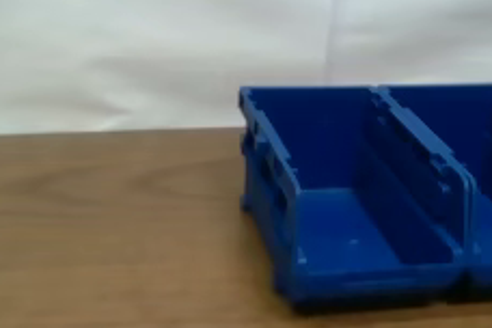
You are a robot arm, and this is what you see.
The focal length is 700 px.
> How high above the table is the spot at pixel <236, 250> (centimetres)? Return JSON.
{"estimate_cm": 0.0}
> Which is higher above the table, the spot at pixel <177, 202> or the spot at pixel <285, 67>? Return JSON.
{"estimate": "spot at pixel <285, 67>"}
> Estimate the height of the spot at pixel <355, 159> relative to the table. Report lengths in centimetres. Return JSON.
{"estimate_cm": 3.0}
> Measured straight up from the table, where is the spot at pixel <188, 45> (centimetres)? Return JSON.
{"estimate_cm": 7.5}
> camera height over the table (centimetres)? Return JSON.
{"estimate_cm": 24.9}
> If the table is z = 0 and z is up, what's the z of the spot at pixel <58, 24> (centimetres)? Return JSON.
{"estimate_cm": 9.3}
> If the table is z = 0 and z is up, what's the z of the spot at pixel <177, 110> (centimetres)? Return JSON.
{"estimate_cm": 1.8}
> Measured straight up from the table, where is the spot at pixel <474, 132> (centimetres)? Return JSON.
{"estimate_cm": 4.7}
